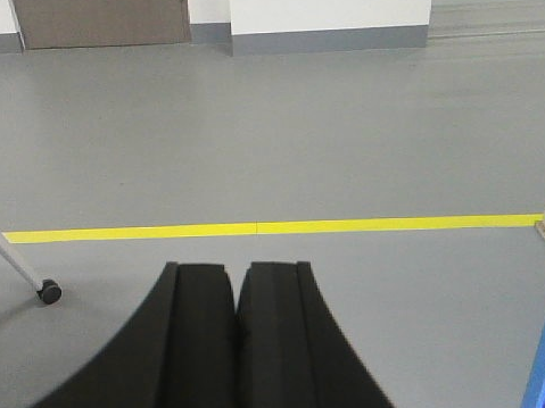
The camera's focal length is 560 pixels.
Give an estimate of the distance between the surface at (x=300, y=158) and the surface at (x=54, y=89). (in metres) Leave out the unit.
1.32
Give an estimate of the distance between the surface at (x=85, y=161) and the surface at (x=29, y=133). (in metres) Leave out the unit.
0.38
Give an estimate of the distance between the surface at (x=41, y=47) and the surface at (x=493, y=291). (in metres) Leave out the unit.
2.68
